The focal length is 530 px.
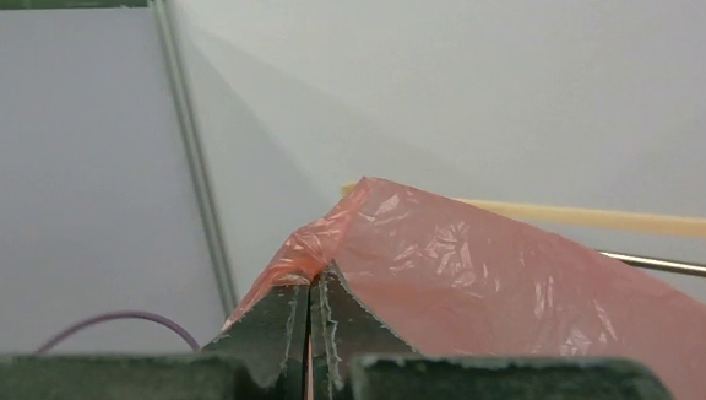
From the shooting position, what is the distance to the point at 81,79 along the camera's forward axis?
85.6cm

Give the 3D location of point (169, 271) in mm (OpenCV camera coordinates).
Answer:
(-353, 138, 994)

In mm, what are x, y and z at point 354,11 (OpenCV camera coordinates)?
(1, -256, 722)

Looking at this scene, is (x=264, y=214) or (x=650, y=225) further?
(x=264, y=214)

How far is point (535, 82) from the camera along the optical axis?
594 mm

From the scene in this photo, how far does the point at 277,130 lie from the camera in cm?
88.3

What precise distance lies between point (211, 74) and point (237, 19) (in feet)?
0.416

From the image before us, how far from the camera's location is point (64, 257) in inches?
32.85

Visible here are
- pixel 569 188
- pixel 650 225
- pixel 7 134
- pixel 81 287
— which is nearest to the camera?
pixel 650 225

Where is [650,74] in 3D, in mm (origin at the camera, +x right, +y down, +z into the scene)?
(281, -119, 521)

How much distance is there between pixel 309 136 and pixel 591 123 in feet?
1.374

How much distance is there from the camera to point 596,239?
58.9 cm

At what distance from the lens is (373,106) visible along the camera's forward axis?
2.447 ft

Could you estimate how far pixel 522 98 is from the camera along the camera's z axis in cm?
60.8

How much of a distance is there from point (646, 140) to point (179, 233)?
0.796 m

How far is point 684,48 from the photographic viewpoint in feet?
1.632

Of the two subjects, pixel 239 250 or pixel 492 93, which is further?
pixel 239 250

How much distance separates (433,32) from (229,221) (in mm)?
574

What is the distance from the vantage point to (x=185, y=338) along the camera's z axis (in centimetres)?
102.5

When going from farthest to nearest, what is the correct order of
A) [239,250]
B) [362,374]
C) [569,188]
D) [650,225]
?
1. [239,250]
2. [569,188]
3. [650,225]
4. [362,374]

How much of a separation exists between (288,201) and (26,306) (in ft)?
1.467

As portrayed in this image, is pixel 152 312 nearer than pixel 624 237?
No

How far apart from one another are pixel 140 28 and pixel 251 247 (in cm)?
45.6
